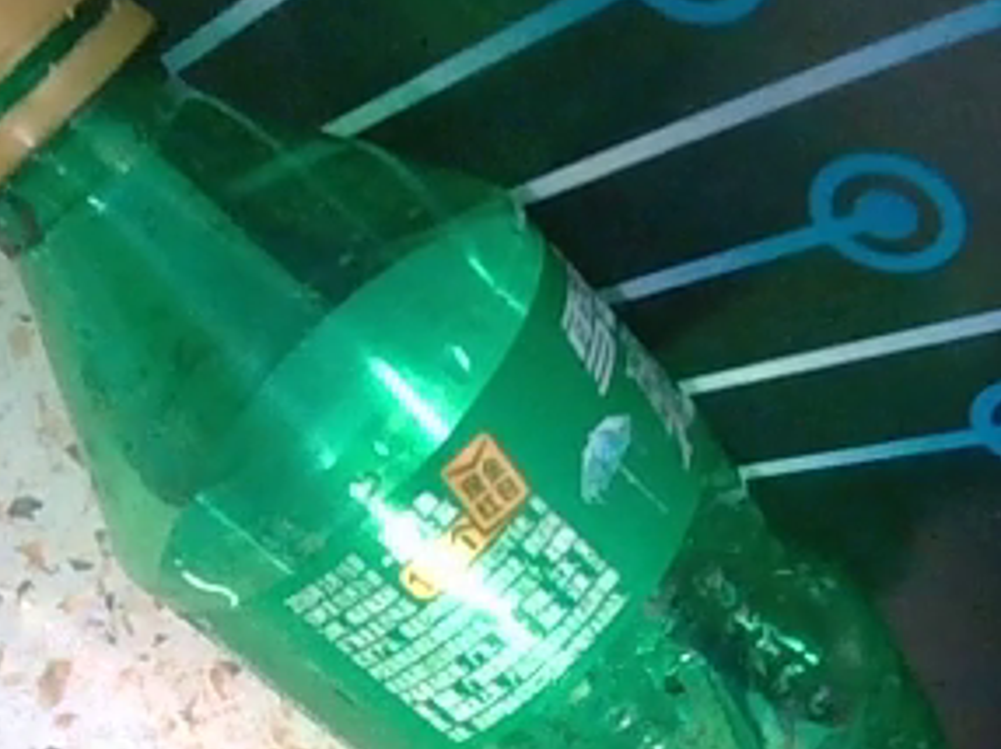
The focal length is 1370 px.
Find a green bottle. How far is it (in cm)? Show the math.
Pixel: (474, 509)
Edges: (218, 643), (540, 237)
Size in pixels = √((540 - 218)² + (643 - 237)²) = 518 px
Real size ≈ 5.6 cm
Depth = focal length · real size / size in pixels = 1370 · 5.6 / 518 = 14.8 cm
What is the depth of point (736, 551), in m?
0.168
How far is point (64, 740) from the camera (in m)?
0.164
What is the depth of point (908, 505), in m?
0.190
